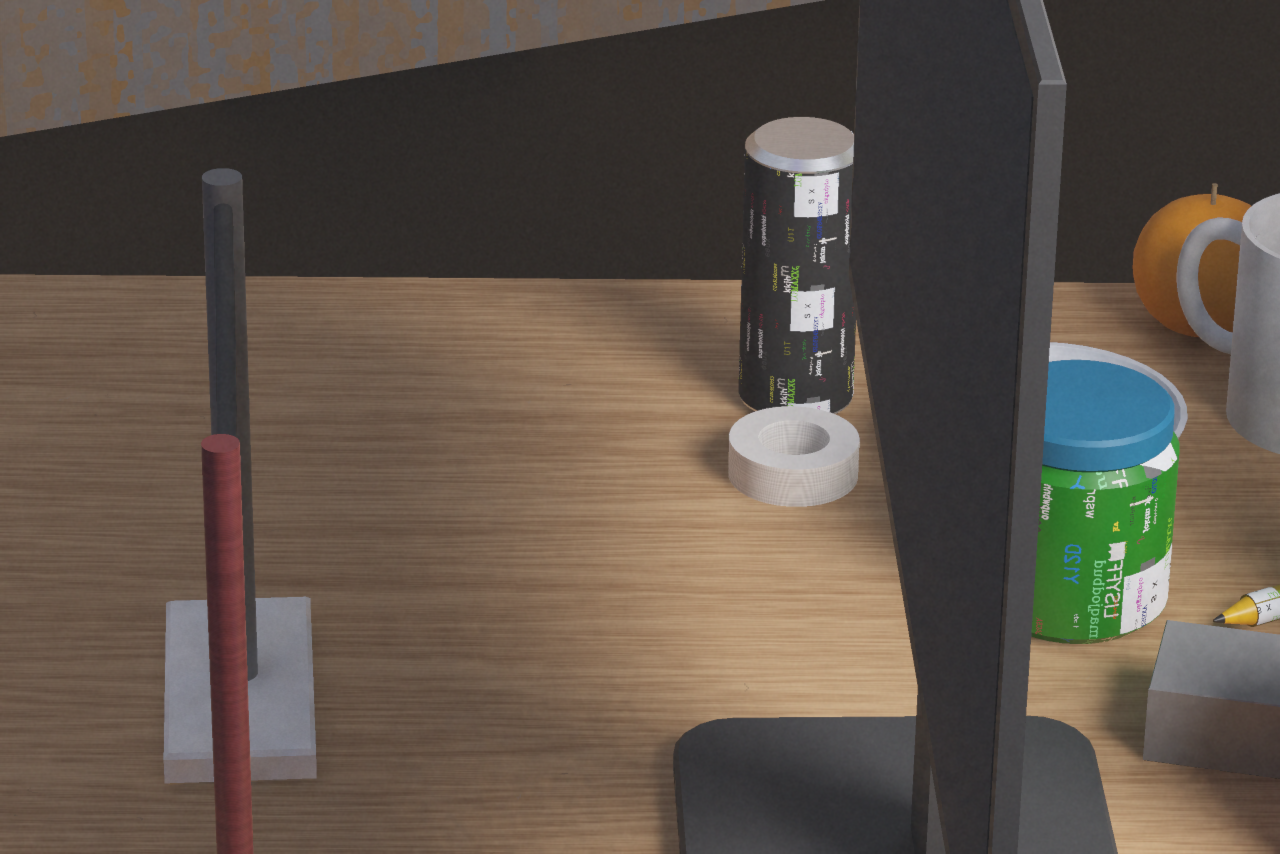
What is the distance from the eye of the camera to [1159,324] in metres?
2.176

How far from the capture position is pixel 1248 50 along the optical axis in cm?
456.0

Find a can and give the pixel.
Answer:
(797, 267)

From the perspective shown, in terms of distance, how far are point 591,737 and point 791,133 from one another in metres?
0.335

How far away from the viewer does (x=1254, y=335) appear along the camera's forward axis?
2.052m

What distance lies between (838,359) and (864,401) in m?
0.040

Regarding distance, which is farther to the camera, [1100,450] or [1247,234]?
[1247,234]

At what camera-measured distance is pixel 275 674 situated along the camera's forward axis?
1860 mm

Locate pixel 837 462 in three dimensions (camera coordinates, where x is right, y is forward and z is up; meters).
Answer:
(0.088, 2.014, -0.016)

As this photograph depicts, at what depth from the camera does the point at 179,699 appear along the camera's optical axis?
184.2 cm

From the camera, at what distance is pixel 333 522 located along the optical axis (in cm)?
200.0

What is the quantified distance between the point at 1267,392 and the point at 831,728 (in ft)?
1.081

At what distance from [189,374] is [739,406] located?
25.7 cm

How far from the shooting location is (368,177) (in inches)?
168.35

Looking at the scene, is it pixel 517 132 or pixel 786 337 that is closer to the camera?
pixel 786 337

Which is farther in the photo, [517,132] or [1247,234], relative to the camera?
[517,132]

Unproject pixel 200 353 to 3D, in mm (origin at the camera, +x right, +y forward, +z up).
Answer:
(-207, 2137, 35)

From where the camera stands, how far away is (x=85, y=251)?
4.132m
